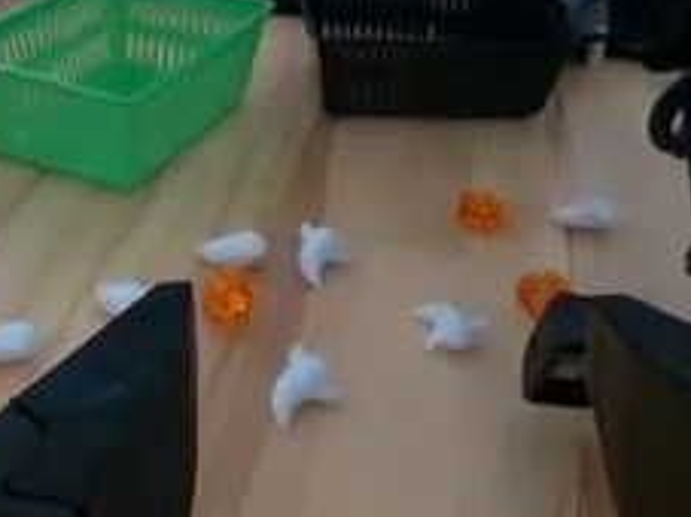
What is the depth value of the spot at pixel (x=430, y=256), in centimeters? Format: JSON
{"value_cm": 45.3}
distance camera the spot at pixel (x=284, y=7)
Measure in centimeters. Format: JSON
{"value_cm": 68.7}
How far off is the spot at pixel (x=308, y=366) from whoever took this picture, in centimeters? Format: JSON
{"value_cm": 37.4}
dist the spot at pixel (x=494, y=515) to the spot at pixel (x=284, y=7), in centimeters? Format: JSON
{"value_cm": 45.1}
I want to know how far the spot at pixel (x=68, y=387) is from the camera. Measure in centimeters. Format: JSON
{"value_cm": 7.9}
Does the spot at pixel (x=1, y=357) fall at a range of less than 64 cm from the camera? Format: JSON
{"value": true}
